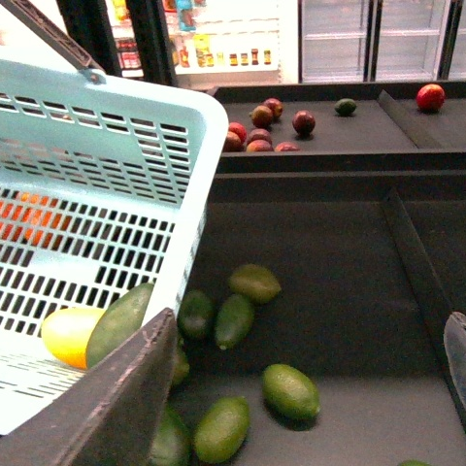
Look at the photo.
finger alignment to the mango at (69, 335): Left by 8.9 inches, down by 8.6 inches
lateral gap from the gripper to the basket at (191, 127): Left by 3.5 inches
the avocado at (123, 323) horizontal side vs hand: Left
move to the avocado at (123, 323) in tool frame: Left by 6.5 inches, down by 7.9 inches, forward by 8.6 inches
